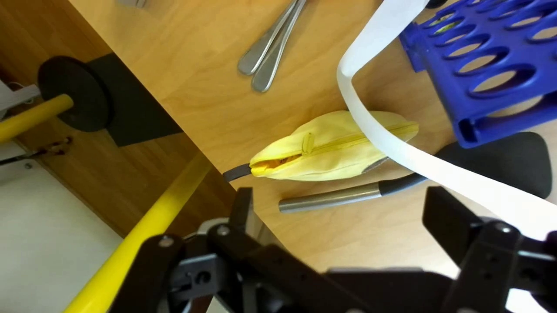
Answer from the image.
The camera is separated from the spatula at 335,198 by 17.7 inches.
Along the camera's viewing axis, the point at 0,42 is 56.6 inches out.
Of the point at 54,262 and the point at 108,272, the one in front from the camera's view is the point at 108,272.
Measured from the camera, the point at 300,286 is 3.2 inches away.
In camera coordinates, the point at 415,93 has a depth of 14.7 inches.
The distance from the camera to the point at 280,192 is 19.9 inches.
As the crow flies, the spatula at 335,198 to the point at 74,99 is 57.2 inches.
